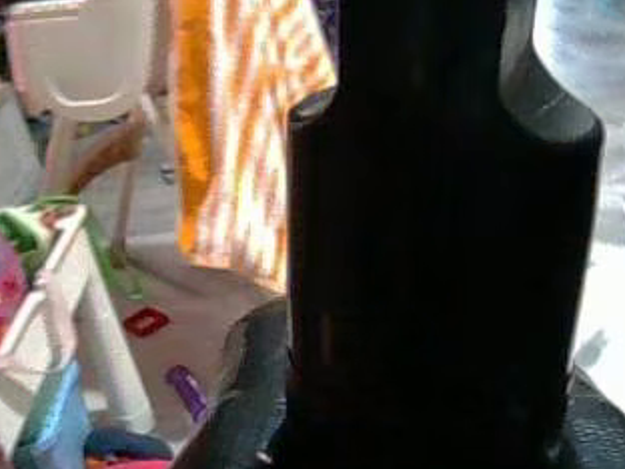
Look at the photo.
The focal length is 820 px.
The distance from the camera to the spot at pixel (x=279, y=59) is 1255 mm.
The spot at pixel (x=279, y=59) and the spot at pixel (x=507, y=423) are 1228 mm apart.
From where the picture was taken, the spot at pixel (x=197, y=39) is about 1146 mm away.
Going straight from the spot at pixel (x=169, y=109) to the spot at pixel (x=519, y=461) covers 1154 mm.
